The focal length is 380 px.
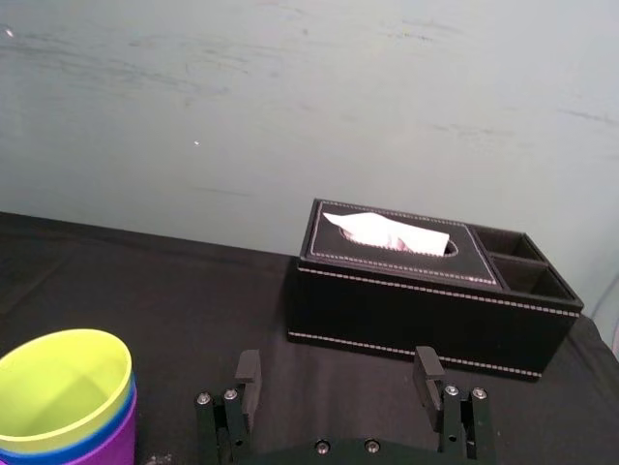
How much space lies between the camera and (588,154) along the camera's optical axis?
2.096 feet

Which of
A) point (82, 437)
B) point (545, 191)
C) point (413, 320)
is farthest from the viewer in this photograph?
point (545, 191)

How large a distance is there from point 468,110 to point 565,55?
0.153 meters

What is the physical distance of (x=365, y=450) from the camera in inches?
4.59

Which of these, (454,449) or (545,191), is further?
(545,191)

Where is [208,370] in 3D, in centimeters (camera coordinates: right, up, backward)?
(-8.9, -11.2, -32.2)

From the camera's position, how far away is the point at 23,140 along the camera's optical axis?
731 millimetres

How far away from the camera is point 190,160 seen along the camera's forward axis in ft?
2.354

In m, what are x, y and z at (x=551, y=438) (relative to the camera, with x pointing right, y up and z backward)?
(0.196, -0.164, -0.310)

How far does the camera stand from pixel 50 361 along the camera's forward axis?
8.07 inches

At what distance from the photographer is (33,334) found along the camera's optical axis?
32.9cm

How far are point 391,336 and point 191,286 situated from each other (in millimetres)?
218

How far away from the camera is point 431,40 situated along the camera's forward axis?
1.909 ft

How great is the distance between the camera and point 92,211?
79.2 centimetres

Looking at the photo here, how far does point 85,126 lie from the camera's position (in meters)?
0.704

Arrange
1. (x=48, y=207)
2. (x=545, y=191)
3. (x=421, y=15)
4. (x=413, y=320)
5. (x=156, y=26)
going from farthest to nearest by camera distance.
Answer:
(x=48, y=207) > (x=545, y=191) > (x=156, y=26) > (x=421, y=15) > (x=413, y=320)

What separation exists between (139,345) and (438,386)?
275 mm

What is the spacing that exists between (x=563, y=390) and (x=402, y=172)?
42.9 centimetres

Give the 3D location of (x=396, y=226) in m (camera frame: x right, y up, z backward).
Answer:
(0.079, 0.012, -0.363)

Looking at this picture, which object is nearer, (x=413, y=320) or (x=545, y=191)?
(x=413, y=320)

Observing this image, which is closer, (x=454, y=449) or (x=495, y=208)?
(x=454, y=449)

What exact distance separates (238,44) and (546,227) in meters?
0.640

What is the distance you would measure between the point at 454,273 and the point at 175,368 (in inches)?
9.82
